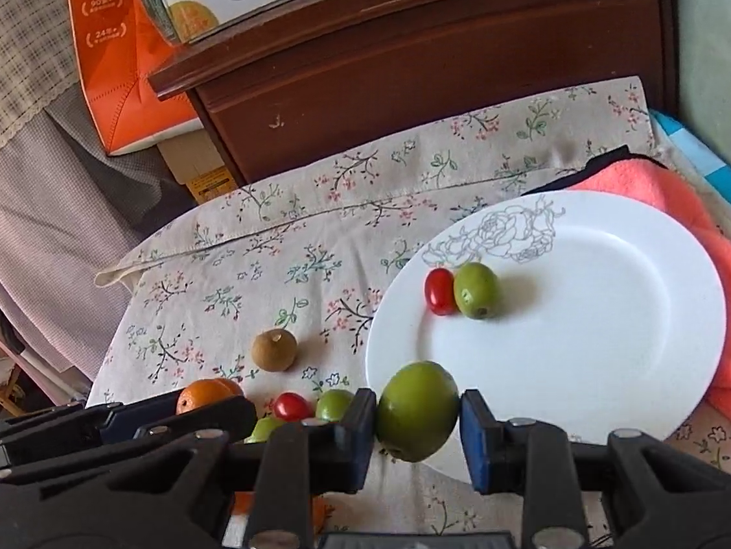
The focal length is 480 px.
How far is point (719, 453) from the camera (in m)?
0.189
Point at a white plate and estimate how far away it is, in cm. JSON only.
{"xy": [607, 335], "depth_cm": 24.1}
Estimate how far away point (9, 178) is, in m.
0.448
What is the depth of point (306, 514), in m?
0.064
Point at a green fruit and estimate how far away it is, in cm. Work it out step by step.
Pixel: (416, 414)
Opposite edges: (389, 452), (444, 370)
Size in pixels = sqrt((444 - 389)^2 + (452 - 370)^2) = 99 px
True size ≈ 2.9 cm
Distance = focal length * true size / size in pixels = 480 * 2.9 / 99 = 14.1 cm
